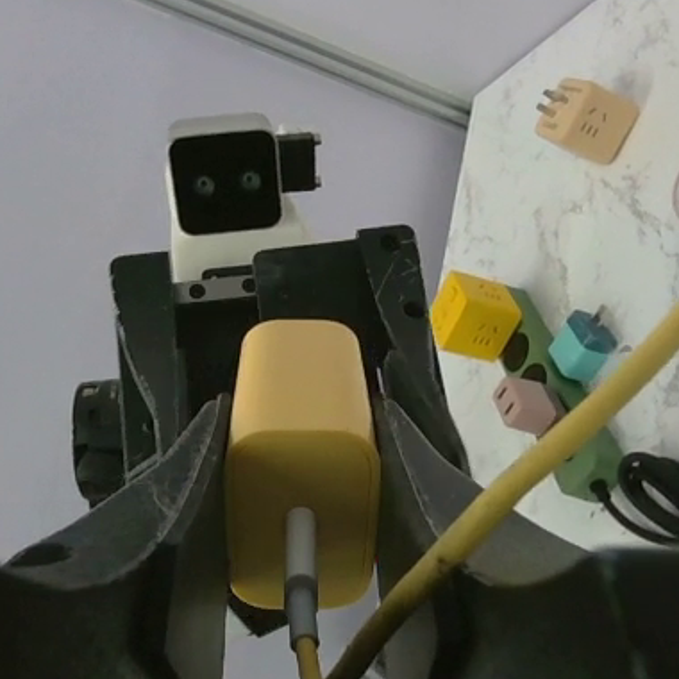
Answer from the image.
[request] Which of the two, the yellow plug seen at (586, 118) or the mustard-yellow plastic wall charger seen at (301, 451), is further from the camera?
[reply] The yellow plug.
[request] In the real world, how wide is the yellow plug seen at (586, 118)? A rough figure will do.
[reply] 8 centimetres.
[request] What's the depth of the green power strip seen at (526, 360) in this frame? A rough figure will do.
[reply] 62 centimetres.
